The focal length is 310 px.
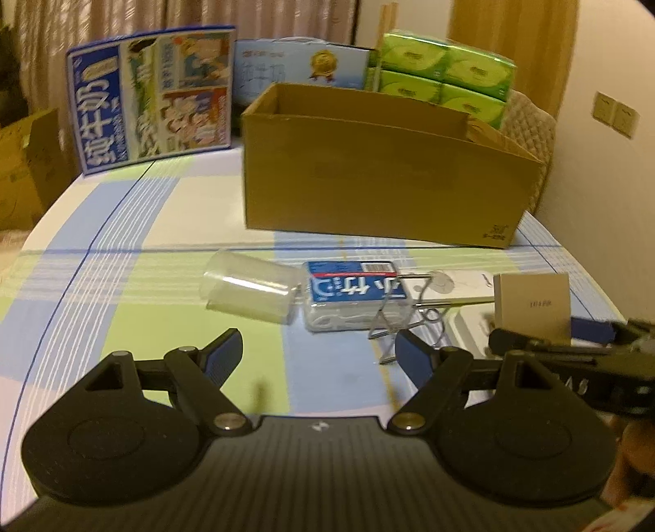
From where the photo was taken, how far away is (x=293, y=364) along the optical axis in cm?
20.6

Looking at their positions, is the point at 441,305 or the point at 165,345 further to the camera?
the point at 441,305

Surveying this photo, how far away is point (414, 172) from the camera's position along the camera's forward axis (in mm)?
281

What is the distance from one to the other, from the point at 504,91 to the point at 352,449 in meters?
0.609

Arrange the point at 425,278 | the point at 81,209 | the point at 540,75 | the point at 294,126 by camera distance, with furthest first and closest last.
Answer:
1. the point at 540,75
2. the point at 81,209
3. the point at 425,278
4. the point at 294,126

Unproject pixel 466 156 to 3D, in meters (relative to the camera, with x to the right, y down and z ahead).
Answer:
(0.147, -0.103, 0.268)

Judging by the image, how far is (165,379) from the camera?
8.5 cm

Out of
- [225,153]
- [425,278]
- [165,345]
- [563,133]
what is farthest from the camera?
[563,133]

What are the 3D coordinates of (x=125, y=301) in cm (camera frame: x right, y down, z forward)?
(-17.0, 3.7, 22.6)

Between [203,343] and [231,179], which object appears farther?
[231,179]

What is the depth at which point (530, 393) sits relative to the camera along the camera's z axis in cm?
6.0

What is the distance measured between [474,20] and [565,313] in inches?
28.86

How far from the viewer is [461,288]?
0.866 ft

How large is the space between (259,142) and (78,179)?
14.79 inches

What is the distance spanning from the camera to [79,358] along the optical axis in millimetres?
173

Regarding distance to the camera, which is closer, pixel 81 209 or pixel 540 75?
pixel 81 209

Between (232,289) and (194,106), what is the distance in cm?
36.0

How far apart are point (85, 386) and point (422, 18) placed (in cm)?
97.0

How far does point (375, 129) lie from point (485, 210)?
0.164m

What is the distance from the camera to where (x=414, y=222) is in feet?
1.054

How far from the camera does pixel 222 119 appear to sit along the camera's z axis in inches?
18.05

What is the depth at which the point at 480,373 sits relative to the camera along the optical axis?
0.086 meters

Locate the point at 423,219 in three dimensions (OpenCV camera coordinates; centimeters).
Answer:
(11.3, -4.4, 31.9)
